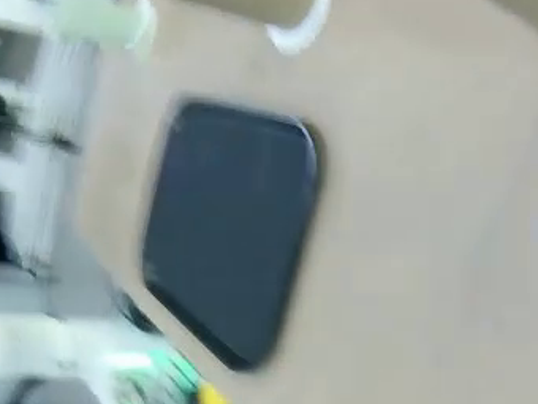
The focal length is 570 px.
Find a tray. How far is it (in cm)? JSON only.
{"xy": [228, 228], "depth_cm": 63.9}
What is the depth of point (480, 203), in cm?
38.9
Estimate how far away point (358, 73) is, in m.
0.49
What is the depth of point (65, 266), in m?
3.86
